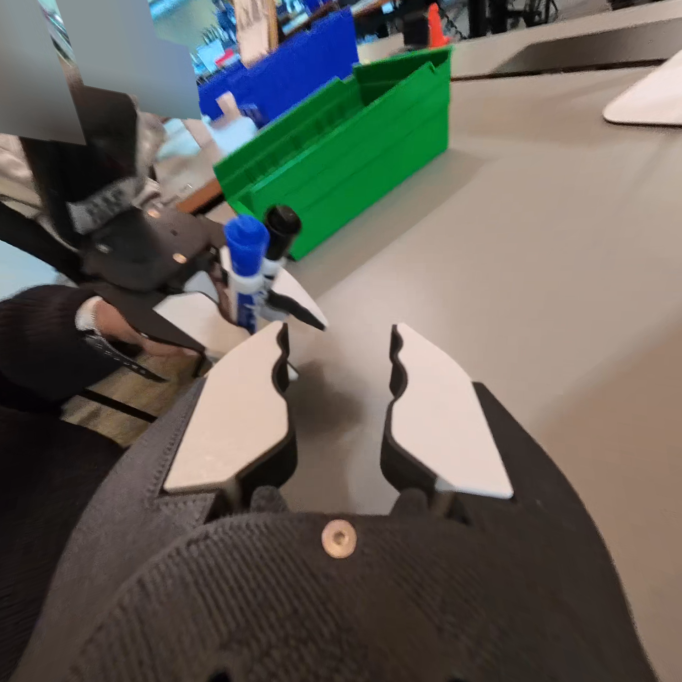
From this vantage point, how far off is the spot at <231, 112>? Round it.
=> 115 cm
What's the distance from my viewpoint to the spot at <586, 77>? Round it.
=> 36 cm
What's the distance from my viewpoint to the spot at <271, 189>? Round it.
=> 30 cm
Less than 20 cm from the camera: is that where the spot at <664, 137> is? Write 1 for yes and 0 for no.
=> 0
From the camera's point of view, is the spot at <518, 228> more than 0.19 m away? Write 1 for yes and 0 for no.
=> 1
